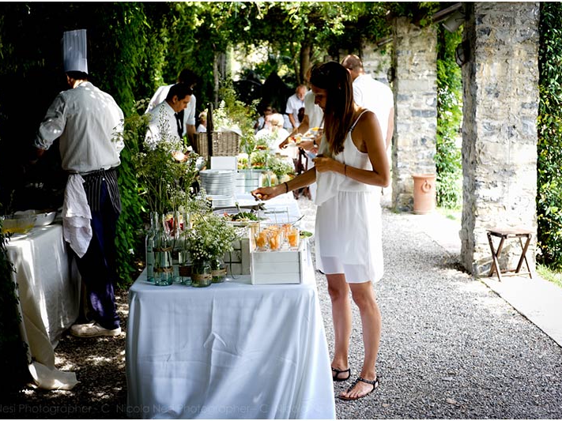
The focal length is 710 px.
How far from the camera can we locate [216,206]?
4.71m

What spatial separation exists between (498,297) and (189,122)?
360 centimetres

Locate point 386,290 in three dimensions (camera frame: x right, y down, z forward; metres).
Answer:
(0.91, 0.69, 6.18)

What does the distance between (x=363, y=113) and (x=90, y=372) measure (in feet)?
7.31

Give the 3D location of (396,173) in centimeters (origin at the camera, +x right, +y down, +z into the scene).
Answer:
(166, -54, 1032)

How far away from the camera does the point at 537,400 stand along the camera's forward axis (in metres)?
3.83

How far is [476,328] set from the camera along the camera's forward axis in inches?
201

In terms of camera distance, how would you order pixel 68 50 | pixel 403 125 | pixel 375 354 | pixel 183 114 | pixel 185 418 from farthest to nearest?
pixel 403 125 → pixel 183 114 → pixel 68 50 → pixel 375 354 → pixel 185 418

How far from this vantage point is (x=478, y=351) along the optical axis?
4619 millimetres

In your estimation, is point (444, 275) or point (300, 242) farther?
point (444, 275)

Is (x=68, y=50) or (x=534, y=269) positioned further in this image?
(x=534, y=269)

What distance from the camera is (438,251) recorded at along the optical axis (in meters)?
7.72

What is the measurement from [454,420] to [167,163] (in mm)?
1892

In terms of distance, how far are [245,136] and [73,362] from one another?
344cm

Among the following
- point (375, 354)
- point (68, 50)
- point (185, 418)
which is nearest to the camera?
point (185, 418)

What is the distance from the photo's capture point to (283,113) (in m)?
17.8

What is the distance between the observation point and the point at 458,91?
10896mm

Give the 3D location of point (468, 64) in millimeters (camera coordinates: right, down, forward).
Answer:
(1787, -1396, 6834)

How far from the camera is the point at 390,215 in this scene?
33.3 ft

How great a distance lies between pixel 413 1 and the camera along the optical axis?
28.9 feet

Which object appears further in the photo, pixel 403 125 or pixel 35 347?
pixel 403 125

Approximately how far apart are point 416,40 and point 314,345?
7.83 m

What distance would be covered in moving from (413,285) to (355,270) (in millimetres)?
2826
